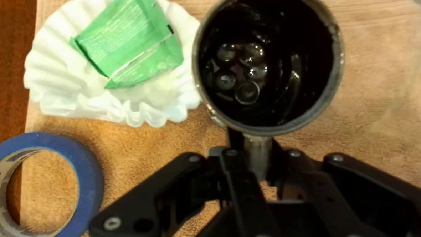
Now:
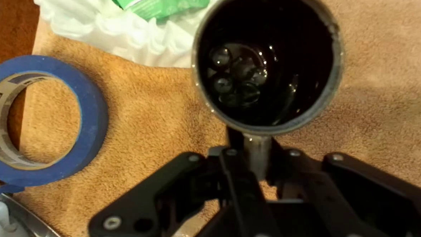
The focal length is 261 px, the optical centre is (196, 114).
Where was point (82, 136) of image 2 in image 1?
[81, 202]
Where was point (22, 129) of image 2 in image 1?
[22, 204]
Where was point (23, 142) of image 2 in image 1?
[24, 216]
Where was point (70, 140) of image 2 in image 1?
[69, 207]
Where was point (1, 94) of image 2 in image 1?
[0, 174]
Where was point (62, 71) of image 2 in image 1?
[57, 143]
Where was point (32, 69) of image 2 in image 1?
[28, 146]
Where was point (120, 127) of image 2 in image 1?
[116, 186]
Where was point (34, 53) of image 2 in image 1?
[26, 129]
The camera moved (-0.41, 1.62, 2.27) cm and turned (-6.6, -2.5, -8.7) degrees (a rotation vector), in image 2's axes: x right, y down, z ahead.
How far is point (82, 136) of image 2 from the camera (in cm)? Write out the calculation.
Same point in image 1: (81, 202)
Lens distortion: small
Without the rotation = (81, 202) rotated by (6.6, 2.5, 8.7) degrees = (88, 152)
Parallax in y = 152 − 136 = 16 px
Pixels from centre = 152 − 114 = 38 px
Depth = (focal length × move down − pixels from centre × move ahead) ÷ parallax = (261 × 1.62 − 38 × 2.27) ÷ 16 = (422.82 − 86.26) ÷ 16 = 336.56 ÷ 16 = 21.0 cm
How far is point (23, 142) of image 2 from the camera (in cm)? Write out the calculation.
Same point in image 1: (24, 216)
Lens distortion: small
Without the rotation = (24, 216) rotated by (6.6, 2.5, 8.7) degrees = (34, 156)
Parallax in y = 156 − 142 = 14 px
Pixels from centre = 156 − 114 = 42 px
Depth = (focal length × move down − pixels from centre × move ahead) ÷ parallax = (261 × 1.62 − 42 × 2.27) ÷ 14 = (422.82 − 95.34) ÷ 14 = 327.48 ÷ 14 = 23.4 cm
